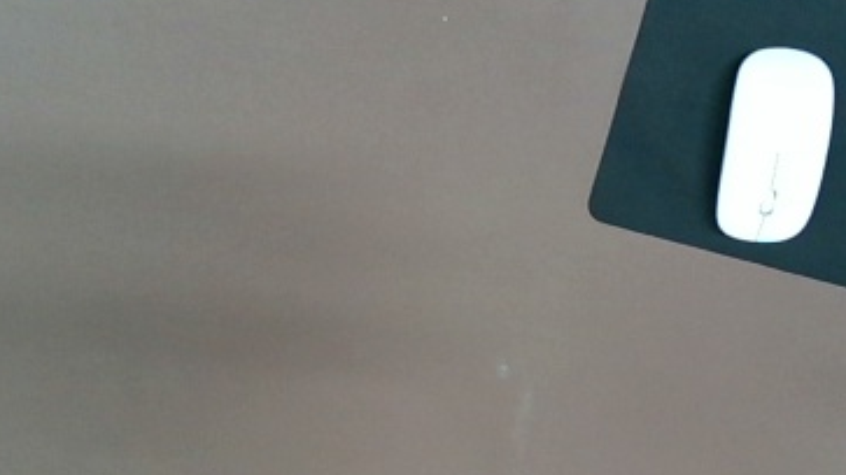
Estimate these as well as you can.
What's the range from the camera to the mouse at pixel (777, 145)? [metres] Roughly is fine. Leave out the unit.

0.51

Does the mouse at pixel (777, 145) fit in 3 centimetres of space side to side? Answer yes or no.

No.

